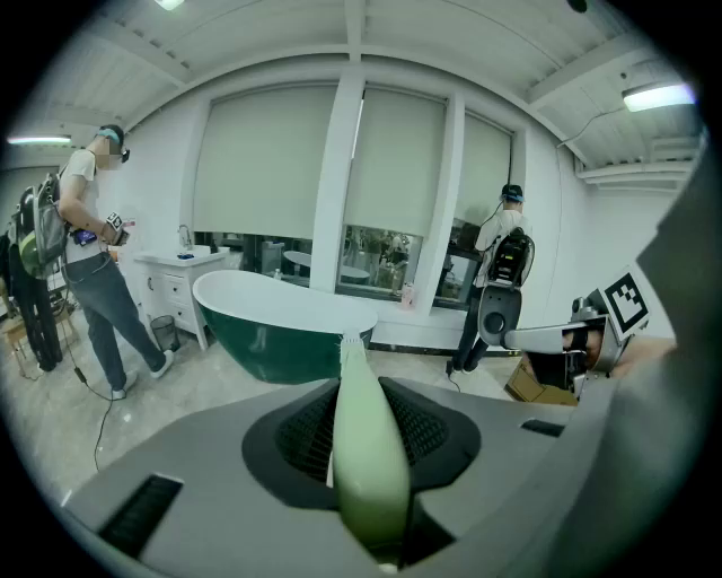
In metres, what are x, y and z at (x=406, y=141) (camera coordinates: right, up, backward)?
(0.406, 1.321, -1.206)

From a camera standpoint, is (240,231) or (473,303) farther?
(240,231)

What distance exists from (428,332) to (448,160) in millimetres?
1566

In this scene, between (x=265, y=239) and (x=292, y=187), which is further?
(x=265, y=239)

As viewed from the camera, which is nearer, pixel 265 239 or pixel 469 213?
pixel 469 213

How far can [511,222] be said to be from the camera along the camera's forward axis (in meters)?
0.976

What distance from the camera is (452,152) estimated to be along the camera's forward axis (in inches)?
42.62

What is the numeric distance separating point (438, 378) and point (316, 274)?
1395 mm

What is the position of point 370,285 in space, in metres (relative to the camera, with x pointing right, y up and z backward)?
(0.104, 0.054, -1.849)

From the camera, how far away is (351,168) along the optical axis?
129.9cm

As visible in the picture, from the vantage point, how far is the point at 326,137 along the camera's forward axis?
119.0 cm

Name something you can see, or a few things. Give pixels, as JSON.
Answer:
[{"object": "handle", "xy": [367, 453]}]

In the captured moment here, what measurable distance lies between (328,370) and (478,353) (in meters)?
1.322

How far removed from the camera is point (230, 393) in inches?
35.61

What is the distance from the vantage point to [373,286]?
72.87 inches

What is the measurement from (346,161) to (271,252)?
1217 millimetres

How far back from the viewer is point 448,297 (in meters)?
1.927

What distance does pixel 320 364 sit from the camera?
3.268ft
